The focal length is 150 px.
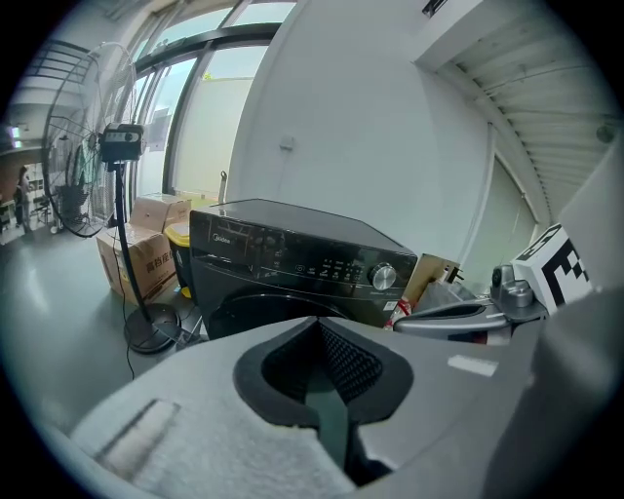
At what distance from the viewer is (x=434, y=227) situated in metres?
1.070

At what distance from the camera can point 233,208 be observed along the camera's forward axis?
0.373 metres

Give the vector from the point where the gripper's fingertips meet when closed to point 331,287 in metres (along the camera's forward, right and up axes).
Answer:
(0.217, 0.033, -0.039)

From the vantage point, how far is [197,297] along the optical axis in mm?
359

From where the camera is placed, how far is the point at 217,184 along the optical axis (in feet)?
3.583

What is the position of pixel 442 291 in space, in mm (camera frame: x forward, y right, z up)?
(1020, 1123, -398)

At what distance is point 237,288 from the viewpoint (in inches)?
13.04

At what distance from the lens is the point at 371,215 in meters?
1.020

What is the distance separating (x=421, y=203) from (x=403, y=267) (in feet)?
3.316

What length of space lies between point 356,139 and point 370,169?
0.732 feet

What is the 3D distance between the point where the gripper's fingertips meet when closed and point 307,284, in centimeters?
21.4

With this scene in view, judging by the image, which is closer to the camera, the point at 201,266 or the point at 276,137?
the point at 201,266

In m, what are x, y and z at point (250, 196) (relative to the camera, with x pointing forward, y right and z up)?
(0.942, -0.440, 0.348)

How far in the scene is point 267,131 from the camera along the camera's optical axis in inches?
31.61

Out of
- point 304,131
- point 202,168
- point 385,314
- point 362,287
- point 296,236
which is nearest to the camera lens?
point 296,236

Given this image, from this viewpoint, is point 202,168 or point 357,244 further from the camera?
point 202,168

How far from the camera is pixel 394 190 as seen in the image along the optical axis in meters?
0.966

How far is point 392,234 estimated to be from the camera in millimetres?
1071

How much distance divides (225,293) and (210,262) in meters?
0.091

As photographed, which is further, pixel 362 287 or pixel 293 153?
pixel 293 153

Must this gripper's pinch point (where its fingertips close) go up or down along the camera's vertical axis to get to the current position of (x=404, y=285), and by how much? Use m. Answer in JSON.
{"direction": "down", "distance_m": 0.050}

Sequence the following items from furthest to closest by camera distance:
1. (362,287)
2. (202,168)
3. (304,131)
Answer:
(202,168), (304,131), (362,287)

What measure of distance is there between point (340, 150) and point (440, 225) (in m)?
1.064

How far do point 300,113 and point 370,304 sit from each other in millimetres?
1145

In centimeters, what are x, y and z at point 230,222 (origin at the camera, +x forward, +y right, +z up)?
(28.0, -17.3, 5.0)

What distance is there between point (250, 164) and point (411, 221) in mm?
1275

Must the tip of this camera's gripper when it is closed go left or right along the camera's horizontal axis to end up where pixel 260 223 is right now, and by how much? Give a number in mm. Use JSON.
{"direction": "left", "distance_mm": 115}
